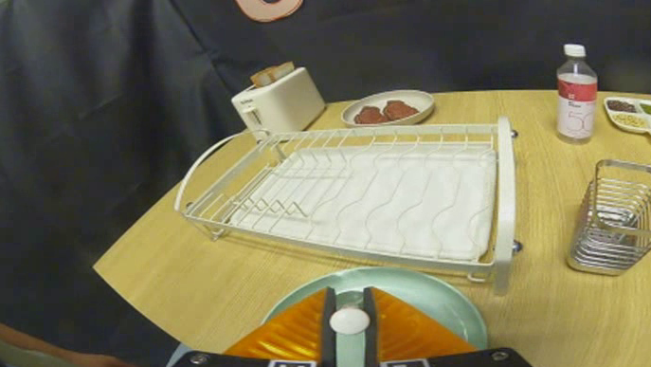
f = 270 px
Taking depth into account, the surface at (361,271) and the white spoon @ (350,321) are 0.14 m apart.
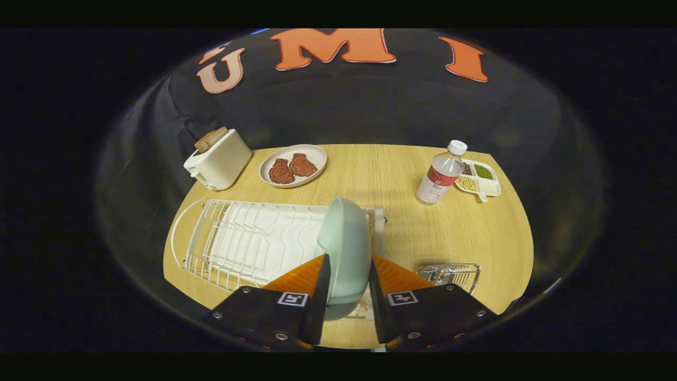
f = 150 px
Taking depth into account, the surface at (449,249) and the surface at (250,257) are 0.39 m apart.
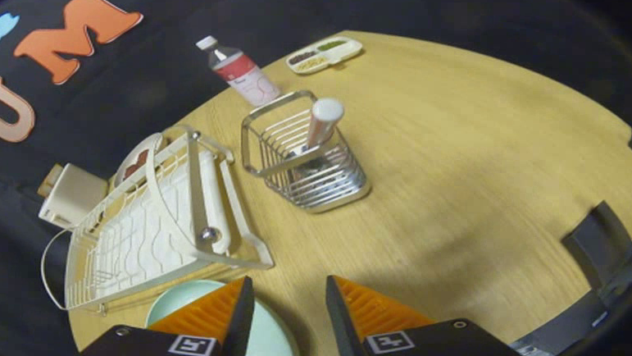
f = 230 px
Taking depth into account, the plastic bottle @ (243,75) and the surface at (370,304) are 0.37 m apart.
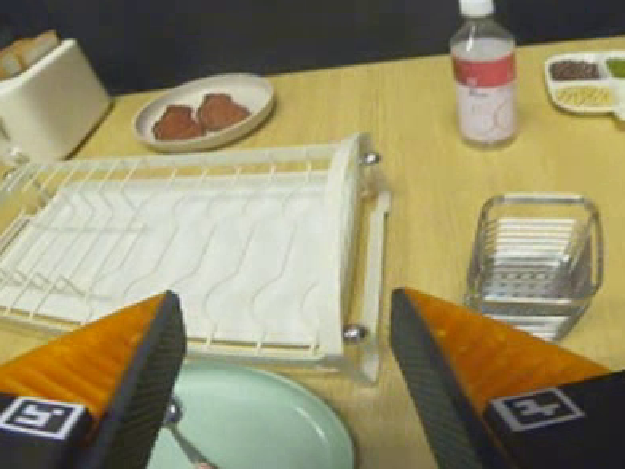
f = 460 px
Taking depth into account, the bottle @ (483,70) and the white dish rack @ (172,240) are 0.32 m apart.
